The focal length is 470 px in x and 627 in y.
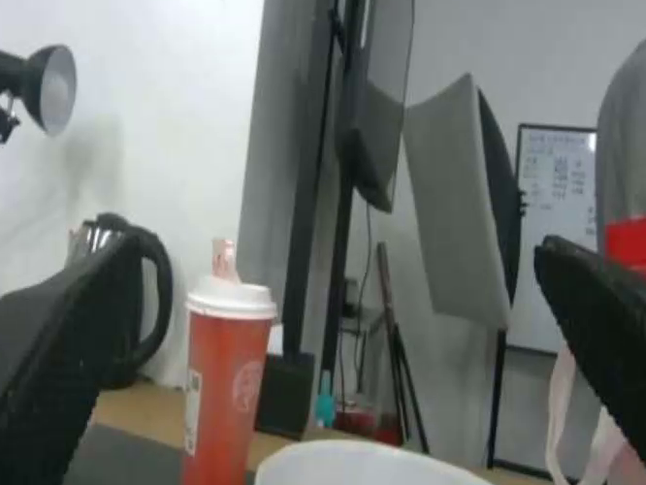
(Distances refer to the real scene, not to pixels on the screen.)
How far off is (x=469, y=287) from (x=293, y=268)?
1076 mm

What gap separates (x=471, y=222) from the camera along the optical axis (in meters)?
1.760

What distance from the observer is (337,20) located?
1.039 m

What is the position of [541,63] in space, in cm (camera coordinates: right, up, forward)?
(136.2, 83.8, 299.7)

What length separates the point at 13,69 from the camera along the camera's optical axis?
2.574ft

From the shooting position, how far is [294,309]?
1.024 m

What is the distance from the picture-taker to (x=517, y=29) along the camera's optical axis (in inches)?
119.56

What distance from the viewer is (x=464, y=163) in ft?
5.622

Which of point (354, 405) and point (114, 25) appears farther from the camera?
point (354, 405)

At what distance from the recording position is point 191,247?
0.934 m

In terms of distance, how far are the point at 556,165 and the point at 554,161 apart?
0.73 inches

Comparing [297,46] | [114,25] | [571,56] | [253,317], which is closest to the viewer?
[253,317]

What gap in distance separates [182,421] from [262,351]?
1.227 ft

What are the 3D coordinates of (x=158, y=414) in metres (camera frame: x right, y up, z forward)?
(-0.273, -0.215, 0.763)

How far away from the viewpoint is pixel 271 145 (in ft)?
3.344

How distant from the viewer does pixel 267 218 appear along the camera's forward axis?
3.404ft

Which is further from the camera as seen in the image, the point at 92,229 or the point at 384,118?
the point at 384,118

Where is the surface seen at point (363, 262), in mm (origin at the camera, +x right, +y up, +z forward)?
(265, -100, 3145)

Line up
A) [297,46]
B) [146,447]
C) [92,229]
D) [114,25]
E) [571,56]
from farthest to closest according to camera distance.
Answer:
[571,56], [297,46], [114,25], [92,229], [146,447]

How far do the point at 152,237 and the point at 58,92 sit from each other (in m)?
0.253

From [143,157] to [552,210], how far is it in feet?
7.457

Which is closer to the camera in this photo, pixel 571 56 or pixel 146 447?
pixel 146 447

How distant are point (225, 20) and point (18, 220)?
58.0 centimetres
